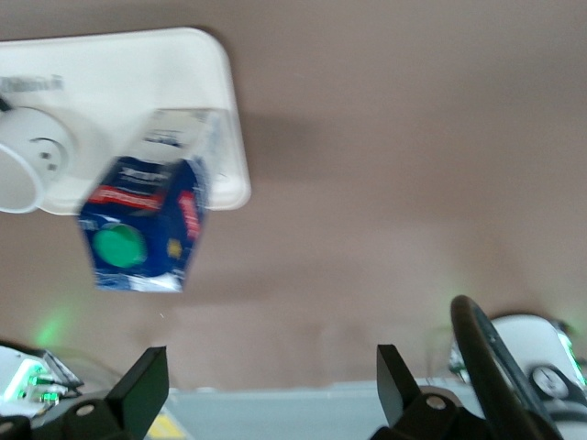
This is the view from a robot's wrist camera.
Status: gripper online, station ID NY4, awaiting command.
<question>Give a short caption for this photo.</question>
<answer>Carton and mug on a white tray</answer>
<question>If I'm looking through this camera, how far away is the spot at pixel x=29, y=405? Measure in millimetres. Digits only.</question>
<answer>852</answer>
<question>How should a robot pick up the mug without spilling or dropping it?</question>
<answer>Grip it gently but firmly by its handle or sides, and keep it level in case it isn't empty.</answer>
<question>Pick the farther one: the spot at pixel x=258, y=290 or the milk at x=148, y=225.</question>
<answer>spot at pixel x=258, y=290</answer>
<question>Between the spot at pixel x=16, y=241 and the spot at pixel x=214, y=422, which is nearer the lens?</question>
<answer>spot at pixel x=16, y=241</answer>
<question>What's the spatial distance between the spot at pixel x=164, y=386 and the milk at x=148, y=225? Measure in millimetres. Digits only.</question>
<answer>134</answer>
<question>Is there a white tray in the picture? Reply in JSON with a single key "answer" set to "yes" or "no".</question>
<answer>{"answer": "yes"}</answer>
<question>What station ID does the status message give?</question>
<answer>NY4</answer>
